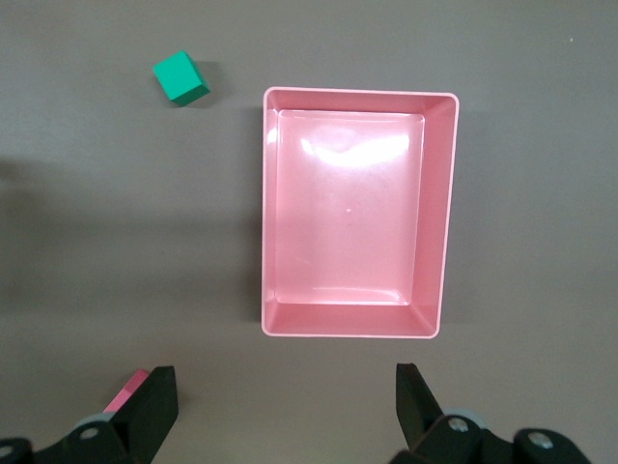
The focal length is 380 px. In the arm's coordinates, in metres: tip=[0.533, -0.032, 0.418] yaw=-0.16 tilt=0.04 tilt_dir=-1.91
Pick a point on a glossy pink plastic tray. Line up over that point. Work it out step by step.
Glossy pink plastic tray: at (359, 159)
Going straight down, the gripper lands at: (303, 230)
Error right in the image ≈ 0.086 m
Error up in the image ≈ 0.106 m
Image right, in the arm's axes = (cos(yaw), sin(yaw)) = (cos(-0.16), sin(-0.16)) = (0.987, -0.159)
Image up, in the arm's axes = (-sin(yaw), cos(yaw)) = (0.159, 0.987)
Move = error right * image right + error up * image up = 0.086 * (0.987, -0.159) + 0.106 * (0.159, 0.987) = (0.102, 0.091) m
Goal = tip + move = (0.533, -0.032) + (0.102, 0.091) = (0.635, 0.059) m
Length of the move = sqrt(0.102^2 + 0.091^2) = 0.137 m
Lined up already (within 0.02 m)? 0.137 >= 0.02, so no
